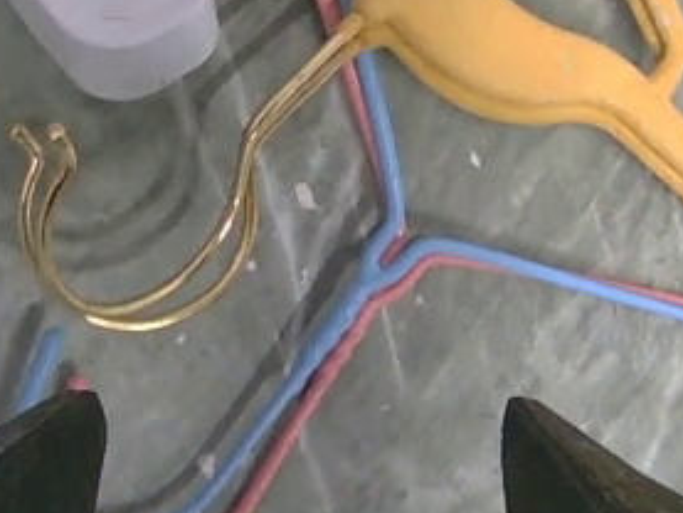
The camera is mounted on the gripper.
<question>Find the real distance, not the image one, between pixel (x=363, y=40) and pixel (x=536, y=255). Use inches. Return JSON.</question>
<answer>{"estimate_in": 3.7}</answer>
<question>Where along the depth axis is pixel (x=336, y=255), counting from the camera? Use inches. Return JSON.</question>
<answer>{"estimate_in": 9.1}</answer>
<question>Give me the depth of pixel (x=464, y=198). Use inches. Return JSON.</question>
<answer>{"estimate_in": 9.8}</answer>
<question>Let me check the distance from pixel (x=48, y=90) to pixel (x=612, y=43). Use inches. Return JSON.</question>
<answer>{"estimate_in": 5.9}</answer>
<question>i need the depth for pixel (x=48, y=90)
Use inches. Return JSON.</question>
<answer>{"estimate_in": 7.4}</answer>
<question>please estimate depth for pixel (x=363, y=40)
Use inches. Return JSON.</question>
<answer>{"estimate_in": 7.9}</answer>
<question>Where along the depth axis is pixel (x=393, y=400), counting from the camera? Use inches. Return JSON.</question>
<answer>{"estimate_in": 9.9}</answer>
